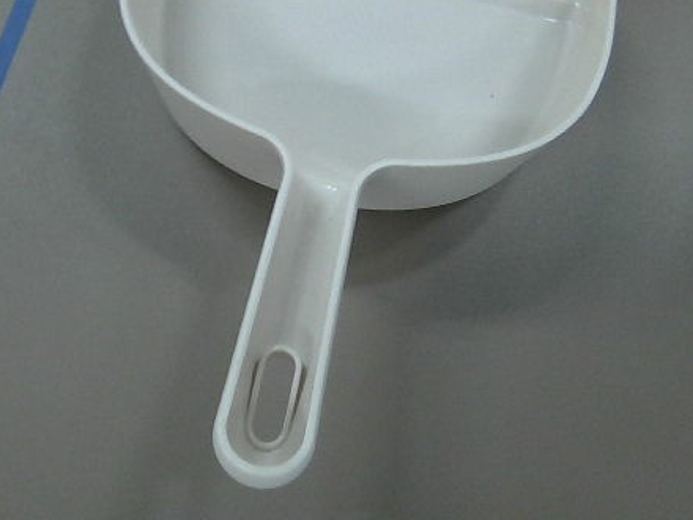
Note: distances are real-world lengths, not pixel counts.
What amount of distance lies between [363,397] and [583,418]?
0.10 meters

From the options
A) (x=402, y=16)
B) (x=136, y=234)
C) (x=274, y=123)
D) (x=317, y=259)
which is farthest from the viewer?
(x=402, y=16)

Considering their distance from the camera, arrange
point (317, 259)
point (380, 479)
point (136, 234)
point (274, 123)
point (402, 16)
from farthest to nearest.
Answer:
1. point (402, 16)
2. point (274, 123)
3. point (136, 234)
4. point (380, 479)
5. point (317, 259)

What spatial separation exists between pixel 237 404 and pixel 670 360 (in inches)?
8.42

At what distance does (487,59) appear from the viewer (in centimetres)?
38.2

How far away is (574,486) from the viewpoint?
31.7 centimetres

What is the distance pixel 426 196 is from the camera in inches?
12.54

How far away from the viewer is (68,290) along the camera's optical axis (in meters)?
0.32

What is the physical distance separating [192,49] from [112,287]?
0.13 metres

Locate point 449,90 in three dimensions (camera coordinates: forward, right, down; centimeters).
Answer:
(37.4, 5.1, -8.4)

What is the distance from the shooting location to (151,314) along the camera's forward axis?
31.8 centimetres

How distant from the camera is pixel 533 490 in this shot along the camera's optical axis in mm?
314

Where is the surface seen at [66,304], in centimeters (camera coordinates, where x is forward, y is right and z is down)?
(31.4, -12.3, 2.0)

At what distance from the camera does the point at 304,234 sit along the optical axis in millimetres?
282

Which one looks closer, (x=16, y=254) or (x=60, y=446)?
(x=60, y=446)

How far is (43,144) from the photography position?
338mm

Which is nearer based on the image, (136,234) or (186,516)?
(186,516)

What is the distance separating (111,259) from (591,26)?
0.25 meters

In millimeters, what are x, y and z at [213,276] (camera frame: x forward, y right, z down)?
(328, -60, 7)

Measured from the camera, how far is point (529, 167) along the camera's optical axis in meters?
0.37

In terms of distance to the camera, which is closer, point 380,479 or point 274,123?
point 380,479

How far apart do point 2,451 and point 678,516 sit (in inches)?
11.28

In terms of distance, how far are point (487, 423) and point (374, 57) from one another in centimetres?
18.6
